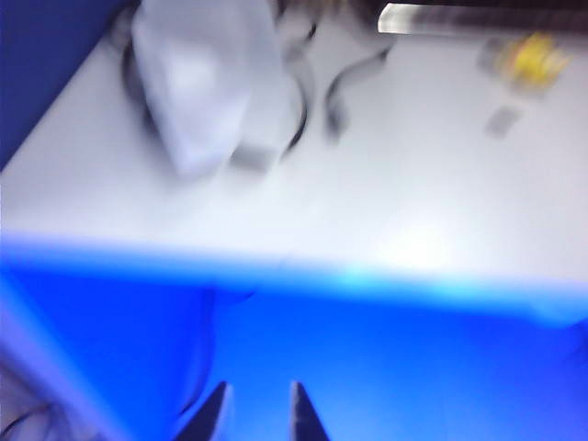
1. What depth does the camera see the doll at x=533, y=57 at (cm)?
It's roughly 37.4 cm from the lens.
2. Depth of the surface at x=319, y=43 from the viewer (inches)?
Around 15.6 in.
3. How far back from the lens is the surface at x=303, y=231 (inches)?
Close to 9.4 in.
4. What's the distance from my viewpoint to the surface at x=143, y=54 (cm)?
Estimated at 27.3 cm.
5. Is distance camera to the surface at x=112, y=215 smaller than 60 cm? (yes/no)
Yes.
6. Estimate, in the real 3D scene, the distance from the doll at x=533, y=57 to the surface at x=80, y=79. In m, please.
Looks like 0.380 m.
